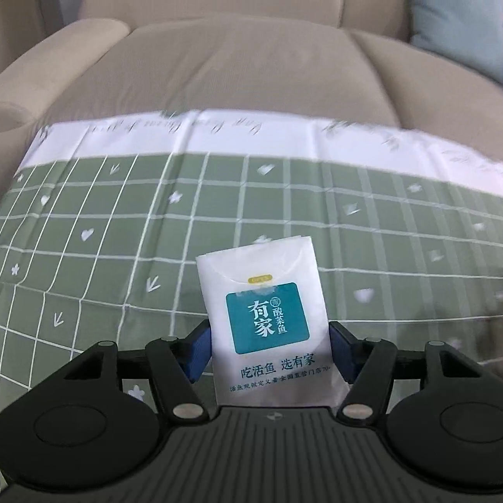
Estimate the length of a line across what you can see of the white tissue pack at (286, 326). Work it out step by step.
Real size ≈ 5.5 cm
Edges: (212, 337), (327, 320)
Apparent size = √((327 - 212)² + (337 - 320)²) = 116 px
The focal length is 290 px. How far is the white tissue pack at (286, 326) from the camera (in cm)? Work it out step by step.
Distance = focal length · real size / apparent size = 290 · 5.5 / 116 = 13.8 cm
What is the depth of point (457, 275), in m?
0.268
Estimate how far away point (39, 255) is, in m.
0.237
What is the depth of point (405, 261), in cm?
27.0
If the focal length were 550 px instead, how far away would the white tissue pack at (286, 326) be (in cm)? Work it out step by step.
Distance = focal length · real size / apparent size = 550 · 5.5 / 116 = 26.1 cm
